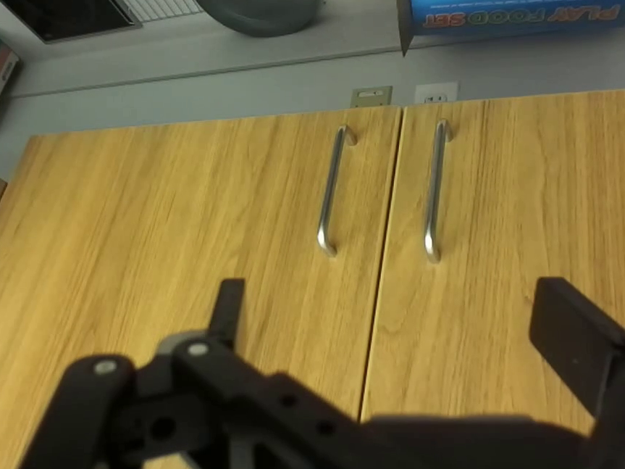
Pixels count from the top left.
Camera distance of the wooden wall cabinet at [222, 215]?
18.5 inches
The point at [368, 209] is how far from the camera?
16.6 inches
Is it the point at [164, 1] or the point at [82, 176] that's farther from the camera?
The point at [164, 1]
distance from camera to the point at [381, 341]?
14.8 inches
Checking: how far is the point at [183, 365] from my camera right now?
4.3 inches
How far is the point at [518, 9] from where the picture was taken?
29.2 inches
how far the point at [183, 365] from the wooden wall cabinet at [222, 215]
14.5 inches
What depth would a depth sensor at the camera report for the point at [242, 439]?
3.7 inches
